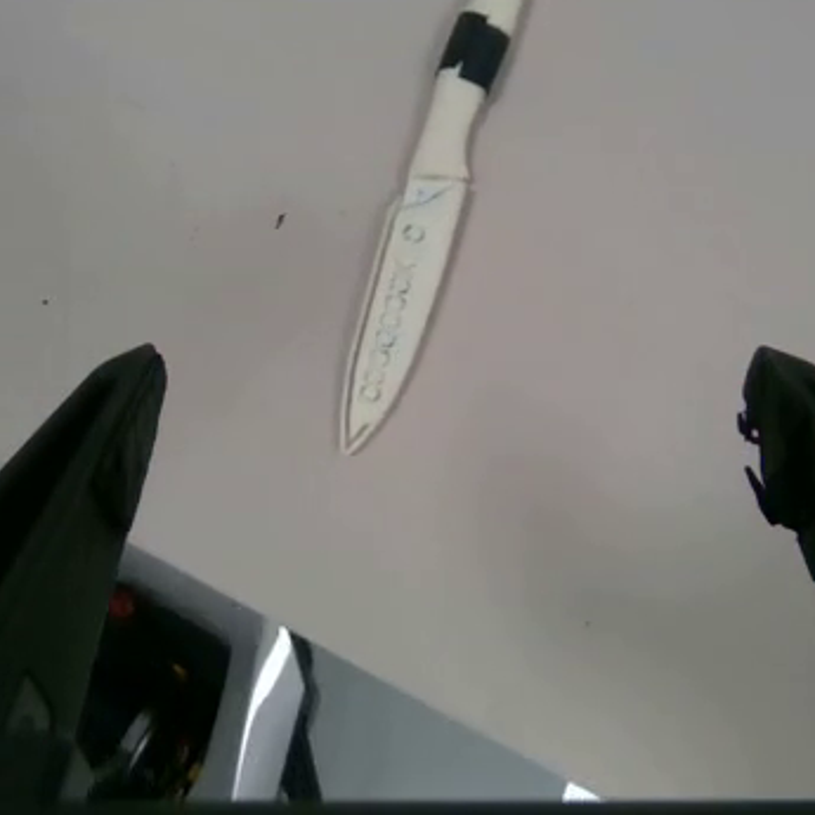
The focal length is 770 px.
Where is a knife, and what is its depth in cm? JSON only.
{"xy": [424, 225], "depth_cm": 26.7}
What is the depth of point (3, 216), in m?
0.274
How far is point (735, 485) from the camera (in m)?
0.257
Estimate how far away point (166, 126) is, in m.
0.276
